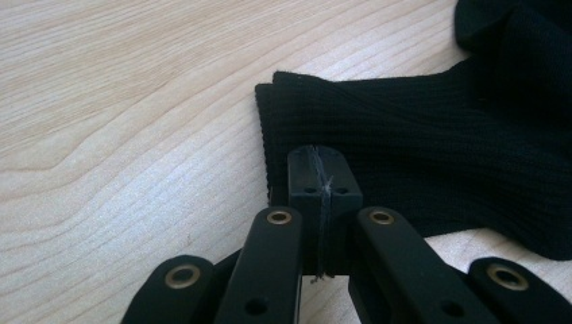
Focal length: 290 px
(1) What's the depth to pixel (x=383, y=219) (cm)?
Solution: Its depth is about 7.2 centimetres.
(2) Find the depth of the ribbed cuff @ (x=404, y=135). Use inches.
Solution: 4.1 inches or so.
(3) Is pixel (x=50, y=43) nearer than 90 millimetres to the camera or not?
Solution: No
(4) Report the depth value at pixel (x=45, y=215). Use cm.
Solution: Maybe 11.4 centimetres.
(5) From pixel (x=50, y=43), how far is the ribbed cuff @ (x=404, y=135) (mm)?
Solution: Roughly 173 millimetres in a straight line.
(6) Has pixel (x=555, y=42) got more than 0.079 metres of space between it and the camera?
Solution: Yes
